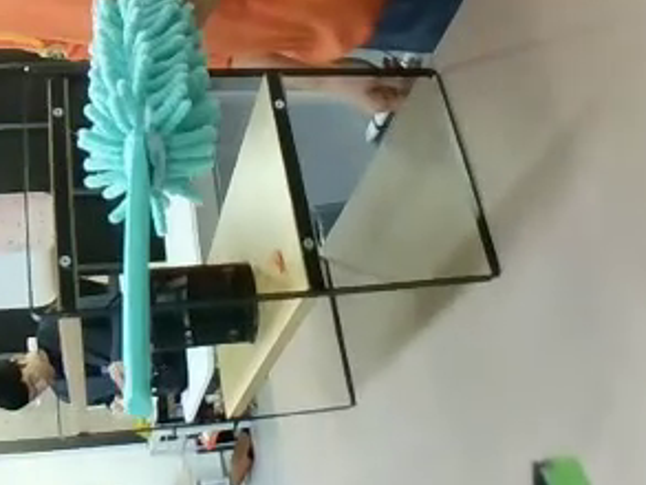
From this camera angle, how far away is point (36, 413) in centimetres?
609.1

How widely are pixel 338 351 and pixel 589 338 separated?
1.754 feet

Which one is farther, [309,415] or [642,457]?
[309,415]

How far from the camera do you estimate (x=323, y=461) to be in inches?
44.01

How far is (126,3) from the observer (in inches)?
17.55

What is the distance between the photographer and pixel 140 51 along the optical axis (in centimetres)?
42.4

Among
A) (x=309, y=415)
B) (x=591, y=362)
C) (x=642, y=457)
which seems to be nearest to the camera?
(x=642, y=457)

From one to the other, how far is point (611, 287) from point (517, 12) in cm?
22.2

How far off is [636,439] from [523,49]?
0.292 meters

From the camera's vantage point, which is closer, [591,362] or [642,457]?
[642,457]

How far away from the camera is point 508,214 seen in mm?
609

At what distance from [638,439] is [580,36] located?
0.874ft

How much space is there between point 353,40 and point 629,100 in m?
0.416

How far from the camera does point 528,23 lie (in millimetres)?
561

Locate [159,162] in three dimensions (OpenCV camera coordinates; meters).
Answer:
(-0.087, -0.043, 0.414)

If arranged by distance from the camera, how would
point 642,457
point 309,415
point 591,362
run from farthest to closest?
point 309,415, point 591,362, point 642,457

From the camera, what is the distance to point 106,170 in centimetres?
42.0

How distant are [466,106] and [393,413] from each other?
361mm

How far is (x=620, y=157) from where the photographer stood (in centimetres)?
47.4

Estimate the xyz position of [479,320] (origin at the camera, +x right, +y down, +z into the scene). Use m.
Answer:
(0.133, 0.066, 0.663)

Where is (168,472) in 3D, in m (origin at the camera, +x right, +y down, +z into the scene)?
(-1.253, 1.884, 6.203)

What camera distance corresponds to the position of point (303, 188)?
60.5 cm
